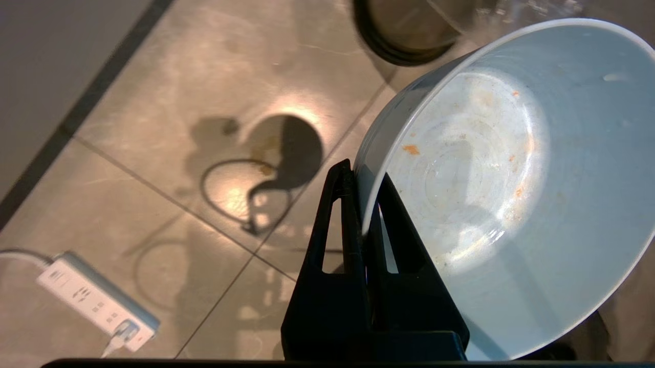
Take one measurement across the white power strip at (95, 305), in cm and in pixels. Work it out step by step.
Actual size ≈ 20.4 cm
Endpoints: (50, 264), (141, 346)
Size in the image = √((141 - 50)² + (346 - 264)²) = 122 px
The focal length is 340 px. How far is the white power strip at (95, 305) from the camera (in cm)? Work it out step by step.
Depth = focal length · actual size / size in the image = 340 · 20.4 / 122 = 56.9 cm
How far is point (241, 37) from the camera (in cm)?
57.9
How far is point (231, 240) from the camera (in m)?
0.630
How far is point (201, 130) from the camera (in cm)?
59.2
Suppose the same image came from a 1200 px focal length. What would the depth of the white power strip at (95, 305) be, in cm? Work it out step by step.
Depth = focal length · actual size / size in the image = 1200 · 20.4 / 122 = 200.7 cm
